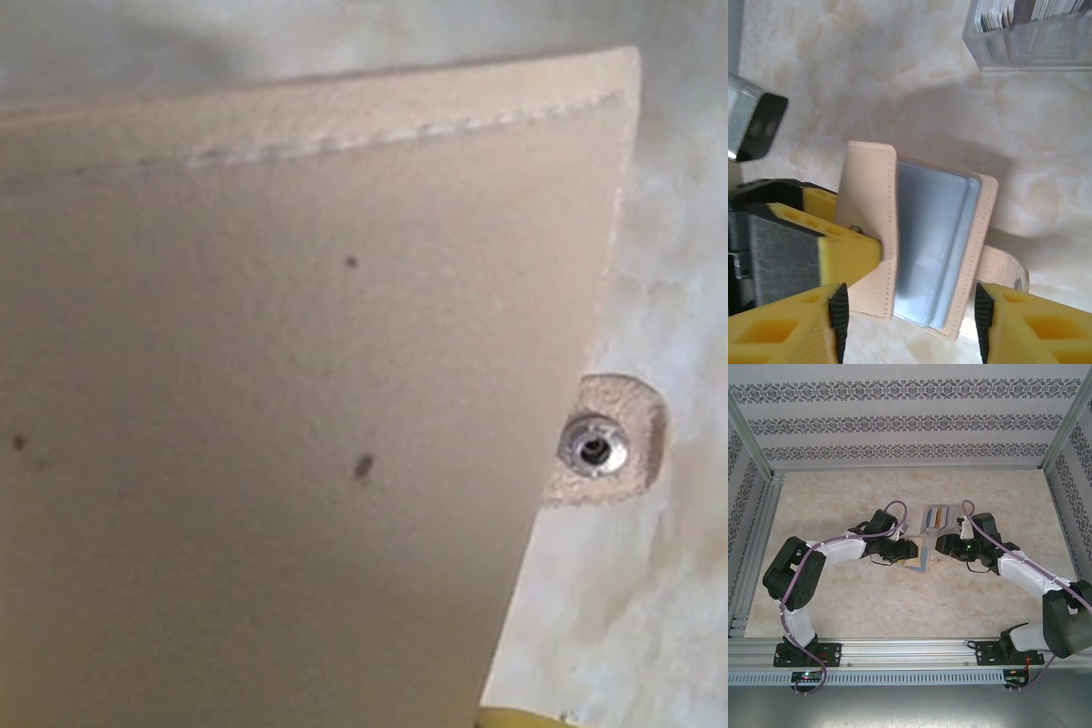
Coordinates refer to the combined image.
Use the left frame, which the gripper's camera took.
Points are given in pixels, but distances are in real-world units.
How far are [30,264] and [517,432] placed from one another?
3.2cm

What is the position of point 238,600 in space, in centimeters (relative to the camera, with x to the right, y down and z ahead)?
(-0.7, 1.4, 5.9)

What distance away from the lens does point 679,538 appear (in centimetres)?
29.2

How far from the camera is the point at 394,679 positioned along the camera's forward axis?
0.07 metres

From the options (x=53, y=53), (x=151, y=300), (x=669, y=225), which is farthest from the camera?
(x=669, y=225)

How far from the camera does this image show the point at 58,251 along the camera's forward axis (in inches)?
1.97

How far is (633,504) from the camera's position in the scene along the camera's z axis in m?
0.27

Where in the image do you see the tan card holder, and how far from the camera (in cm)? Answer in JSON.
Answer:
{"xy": [233, 453], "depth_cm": 5.6}

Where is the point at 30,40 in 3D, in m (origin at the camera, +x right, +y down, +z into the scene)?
(-0.040, -0.039, 0.120)

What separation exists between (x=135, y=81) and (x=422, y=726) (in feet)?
0.31

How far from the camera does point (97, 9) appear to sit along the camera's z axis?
126mm

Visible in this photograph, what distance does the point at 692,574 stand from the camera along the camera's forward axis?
30.4 centimetres

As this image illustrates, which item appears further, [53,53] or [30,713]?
[53,53]

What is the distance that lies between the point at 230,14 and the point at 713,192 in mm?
170

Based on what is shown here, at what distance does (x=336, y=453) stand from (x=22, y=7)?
8.6 cm

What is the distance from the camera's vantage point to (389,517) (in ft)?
0.20

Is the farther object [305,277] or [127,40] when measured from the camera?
[127,40]

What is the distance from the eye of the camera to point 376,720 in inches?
2.61
